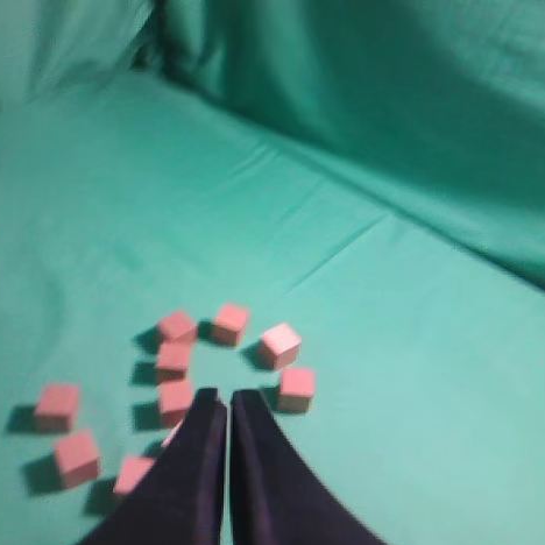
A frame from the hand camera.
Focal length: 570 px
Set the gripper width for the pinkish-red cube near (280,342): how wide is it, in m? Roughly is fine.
0.04
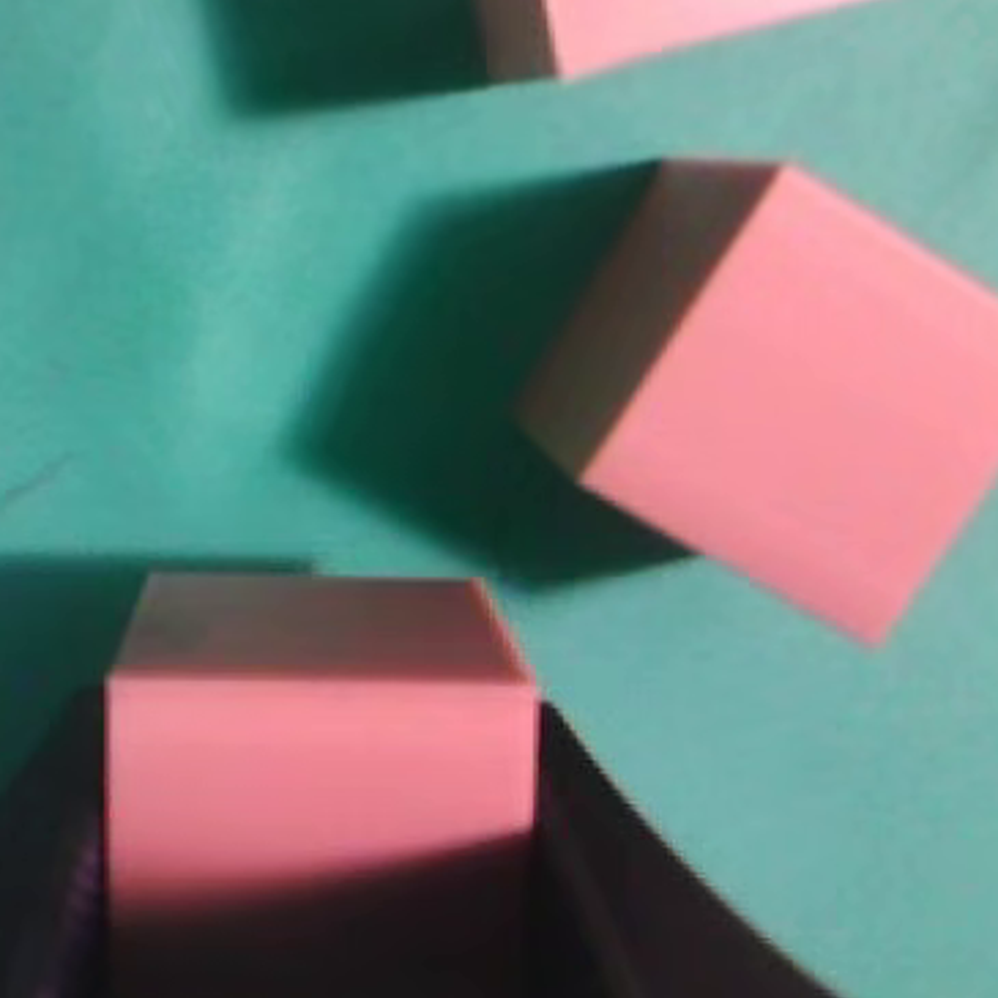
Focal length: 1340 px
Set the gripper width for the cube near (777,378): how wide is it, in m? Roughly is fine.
0.04
